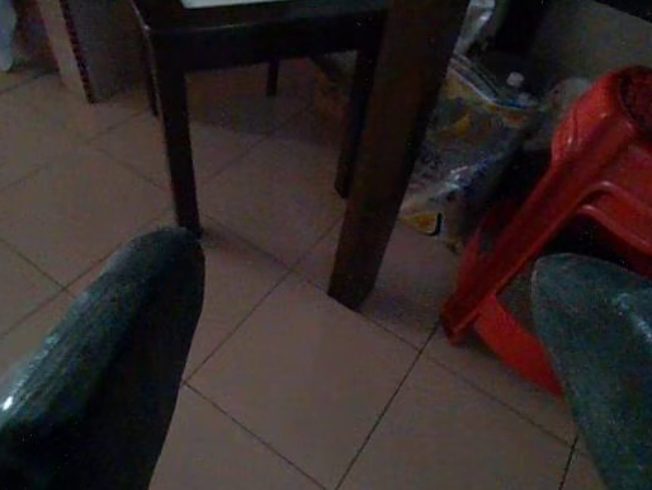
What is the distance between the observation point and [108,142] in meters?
1.07

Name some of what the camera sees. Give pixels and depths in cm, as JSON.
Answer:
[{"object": "bench leg", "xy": [392, 104], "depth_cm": 58.0}]

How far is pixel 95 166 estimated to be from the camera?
1.02 meters

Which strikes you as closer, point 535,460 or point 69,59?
point 535,460

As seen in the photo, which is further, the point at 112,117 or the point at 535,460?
the point at 112,117

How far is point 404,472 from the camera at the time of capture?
0.75m

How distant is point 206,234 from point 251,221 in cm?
9.0

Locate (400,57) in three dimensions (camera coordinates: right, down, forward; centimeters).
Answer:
(7.8, -19.7, 53.5)

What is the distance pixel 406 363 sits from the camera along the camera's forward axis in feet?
2.81

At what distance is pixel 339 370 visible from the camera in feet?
2.74

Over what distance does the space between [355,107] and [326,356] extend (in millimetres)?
434

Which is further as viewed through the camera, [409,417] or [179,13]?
[409,417]

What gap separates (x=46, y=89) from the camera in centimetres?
114.7

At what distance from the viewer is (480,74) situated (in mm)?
849

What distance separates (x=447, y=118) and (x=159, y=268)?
82.7 centimetres

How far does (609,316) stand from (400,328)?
0.83 metres

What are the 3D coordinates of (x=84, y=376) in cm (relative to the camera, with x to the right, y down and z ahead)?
(-2.9, 1.5, 6.2)

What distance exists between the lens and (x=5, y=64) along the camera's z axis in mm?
1151
